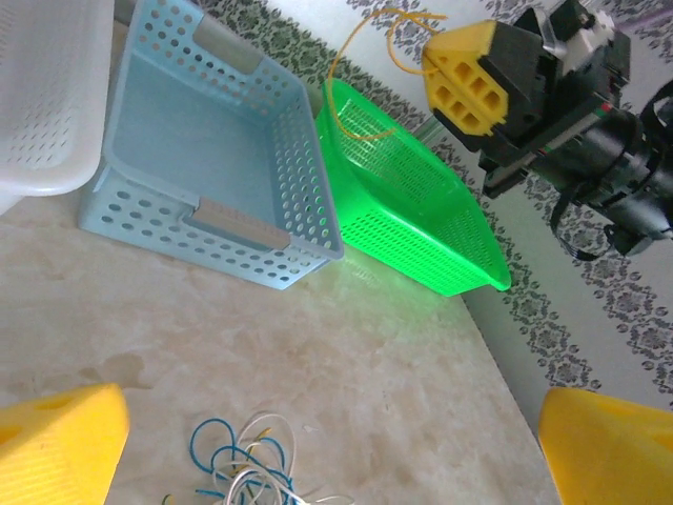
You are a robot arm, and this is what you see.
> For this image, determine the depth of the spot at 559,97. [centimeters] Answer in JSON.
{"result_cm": 23.4}
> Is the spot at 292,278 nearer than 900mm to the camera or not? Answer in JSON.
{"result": true}
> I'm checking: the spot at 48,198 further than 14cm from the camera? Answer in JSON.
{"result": true}
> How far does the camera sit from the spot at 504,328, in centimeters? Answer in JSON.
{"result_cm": 74.8}
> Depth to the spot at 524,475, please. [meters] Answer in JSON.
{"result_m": 0.542}
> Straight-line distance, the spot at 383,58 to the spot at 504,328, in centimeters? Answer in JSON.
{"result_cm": 52.3}
